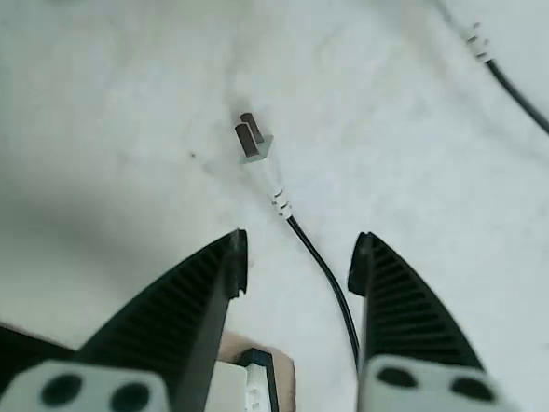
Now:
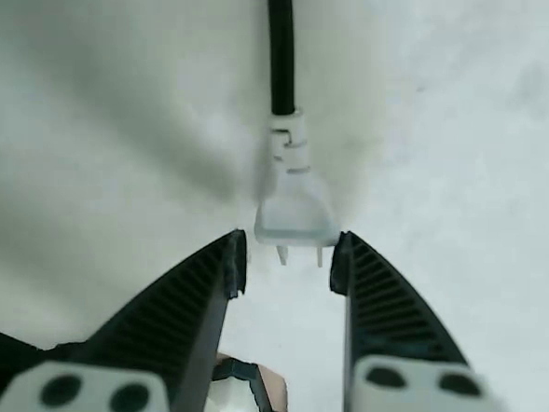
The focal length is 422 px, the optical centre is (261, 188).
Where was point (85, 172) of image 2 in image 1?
[179, 166]
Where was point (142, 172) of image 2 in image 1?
[216, 163]
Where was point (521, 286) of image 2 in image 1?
[448, 233]
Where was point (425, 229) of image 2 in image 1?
[386, 192]
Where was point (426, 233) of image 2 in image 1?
[387, 195]
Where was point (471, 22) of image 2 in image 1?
[393, 66]
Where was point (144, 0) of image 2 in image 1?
[239, 58]
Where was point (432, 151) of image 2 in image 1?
[384, 137]
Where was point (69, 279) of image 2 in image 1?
[139, 265]
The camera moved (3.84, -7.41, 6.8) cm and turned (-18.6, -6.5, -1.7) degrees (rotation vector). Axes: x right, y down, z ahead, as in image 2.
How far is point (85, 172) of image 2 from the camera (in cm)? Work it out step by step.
Match in image 1: (179, 166)
Lens distortion: small
Corrected for the turn = (179, 166) rotated by (18.6, 6.5, 1.7) degrees = (227, 21)
Disparity in y = 21 − 172 = -151 px
Pixels from centre = 21 − 188 = -167 px
Depth = (focal length × move down − pixels from centre × move ahead) ÷ disparity = (422 × (-7.41) − (-167) × 6.8) ÷ (-151) = (-3127.02 − (-1135.6)) ÷ (-151) = -1991.42 ÷ (-151) = 13.2 cm
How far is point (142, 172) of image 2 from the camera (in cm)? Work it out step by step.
Match in image 1: (216, 163)
Lens distortion: small
Corrected for the turn = (216, 163) rotated by (18.6, 6.5, 1.7) degrees = (266, 17)
Disparity in y = 17 − 172 = -155 px
Pixels from centre = 17 − 188 = -171 px
Depth = (focal length × move down − pixels from centre × move ahead) ÷ disparity = (422 × (-7.41) − (-171) × 6.8) ÷ (-155) = (-3127.02 − (-1162.8)) ÷ (-155) = -1964.22 ÷ (-155) = 12.7 cm
